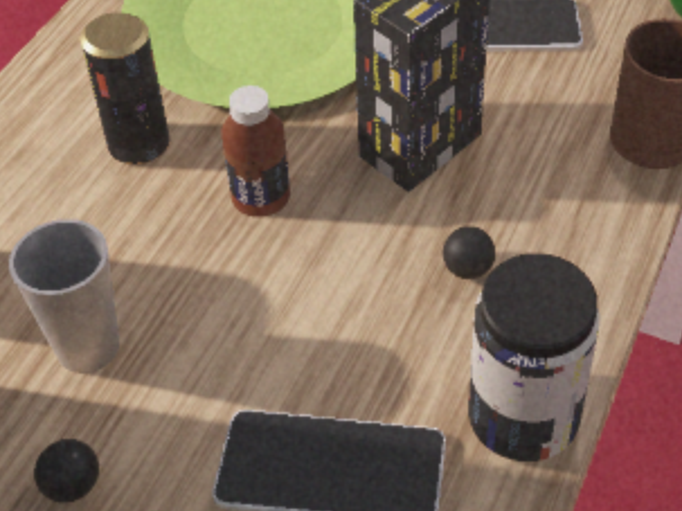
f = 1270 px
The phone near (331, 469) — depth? Roughly 92.5 cm
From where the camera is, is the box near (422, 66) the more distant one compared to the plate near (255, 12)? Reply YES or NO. NO
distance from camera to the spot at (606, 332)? Roughly 99.4 cm
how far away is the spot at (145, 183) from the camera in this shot Roughly 110.7 cm
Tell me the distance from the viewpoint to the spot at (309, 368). Roughly 98.7 cm
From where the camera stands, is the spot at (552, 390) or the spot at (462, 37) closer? The spot at (552, 390)
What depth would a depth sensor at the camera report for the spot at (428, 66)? Roughly 99.1 cm
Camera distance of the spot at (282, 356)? Roughly 99.4 cm
